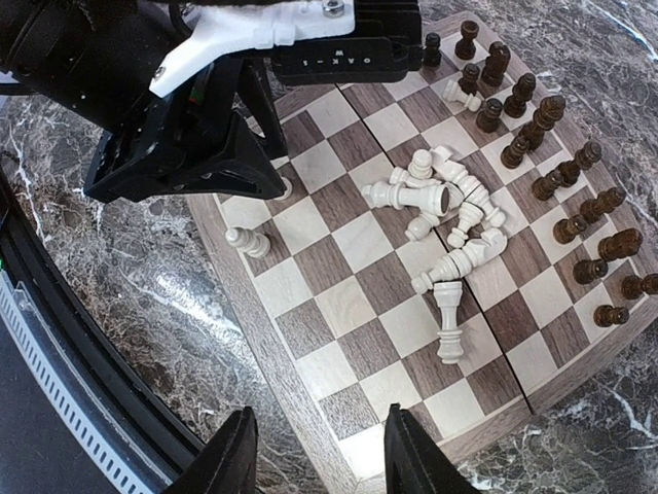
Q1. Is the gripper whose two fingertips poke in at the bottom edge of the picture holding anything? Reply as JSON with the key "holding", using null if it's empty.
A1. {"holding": null}

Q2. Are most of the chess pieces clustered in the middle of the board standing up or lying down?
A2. Lying down

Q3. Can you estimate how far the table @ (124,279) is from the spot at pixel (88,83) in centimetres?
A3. 22.7cm

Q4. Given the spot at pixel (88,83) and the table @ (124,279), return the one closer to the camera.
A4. the spot at pixel (88,83)

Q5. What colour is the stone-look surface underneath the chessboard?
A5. It is dark grey with white veins running through it.

